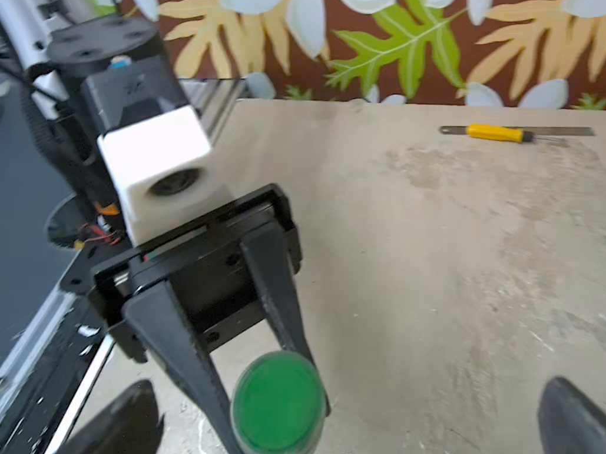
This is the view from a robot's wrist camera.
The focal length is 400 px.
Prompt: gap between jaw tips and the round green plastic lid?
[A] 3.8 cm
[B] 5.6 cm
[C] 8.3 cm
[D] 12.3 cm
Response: B

